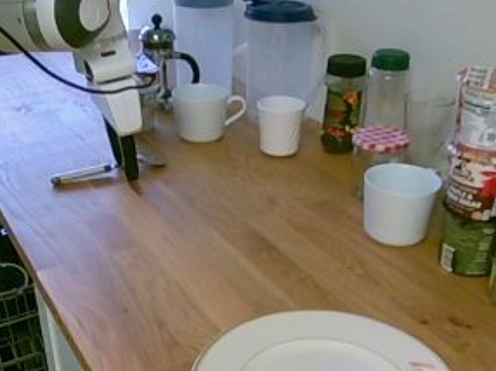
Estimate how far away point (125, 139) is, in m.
1.017
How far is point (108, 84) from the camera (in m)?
0.946
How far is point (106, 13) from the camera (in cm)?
90.5
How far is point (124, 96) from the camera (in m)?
0.948
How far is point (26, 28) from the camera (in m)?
0.864
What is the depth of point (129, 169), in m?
1.052
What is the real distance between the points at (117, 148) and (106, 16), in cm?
25.8
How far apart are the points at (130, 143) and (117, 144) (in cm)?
10.5
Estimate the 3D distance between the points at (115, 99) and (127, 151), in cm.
10.3
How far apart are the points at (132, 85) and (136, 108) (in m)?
0.031
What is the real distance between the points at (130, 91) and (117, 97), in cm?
2.2
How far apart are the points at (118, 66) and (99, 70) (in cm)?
2.7
